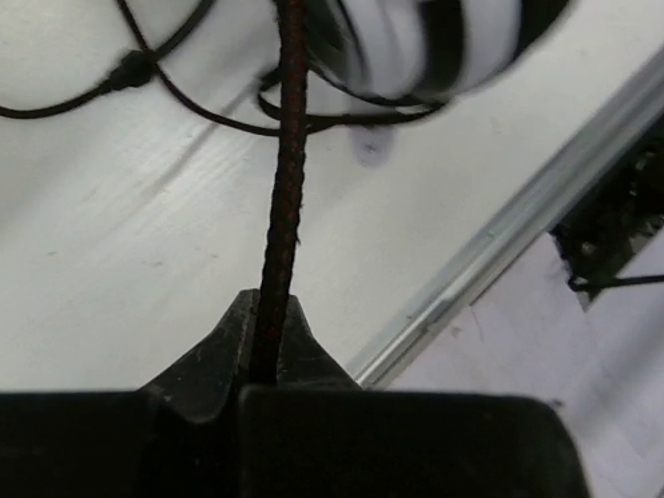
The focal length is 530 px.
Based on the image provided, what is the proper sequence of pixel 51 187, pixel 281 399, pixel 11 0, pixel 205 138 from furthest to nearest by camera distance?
pixel 205 138, pixel 51 187, pixel 11 0, pixel 281 399

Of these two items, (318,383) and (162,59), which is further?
(162,59)

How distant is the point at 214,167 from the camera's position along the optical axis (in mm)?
292

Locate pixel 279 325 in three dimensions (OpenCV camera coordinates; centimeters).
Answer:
(-1.1, 1.6, 11.0)

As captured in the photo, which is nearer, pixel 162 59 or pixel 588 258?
pixel 162 59

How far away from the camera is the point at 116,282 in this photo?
28.4cm

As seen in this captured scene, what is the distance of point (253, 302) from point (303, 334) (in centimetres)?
2.6

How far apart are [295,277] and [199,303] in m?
0.064

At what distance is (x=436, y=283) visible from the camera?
0.400 m

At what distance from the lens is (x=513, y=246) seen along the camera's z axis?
42.6 cm

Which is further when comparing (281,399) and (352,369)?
(352,369)

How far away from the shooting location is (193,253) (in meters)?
0.301

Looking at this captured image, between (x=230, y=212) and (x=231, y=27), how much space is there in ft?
0.333

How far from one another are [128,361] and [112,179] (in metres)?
0.109

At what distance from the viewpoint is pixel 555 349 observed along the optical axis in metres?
0.496

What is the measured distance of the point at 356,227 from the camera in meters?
0.350

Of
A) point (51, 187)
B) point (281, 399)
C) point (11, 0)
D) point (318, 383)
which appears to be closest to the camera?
point (281, 399)

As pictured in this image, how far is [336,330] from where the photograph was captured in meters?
0.368

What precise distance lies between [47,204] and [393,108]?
0.683ft

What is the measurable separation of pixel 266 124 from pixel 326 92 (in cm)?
4.3

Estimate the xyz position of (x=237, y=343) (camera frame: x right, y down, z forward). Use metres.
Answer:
(-0.019, 0.019, 0.102)

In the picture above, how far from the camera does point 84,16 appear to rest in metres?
0.238

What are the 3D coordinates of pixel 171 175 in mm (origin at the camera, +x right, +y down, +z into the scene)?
(-88, -40, 281)
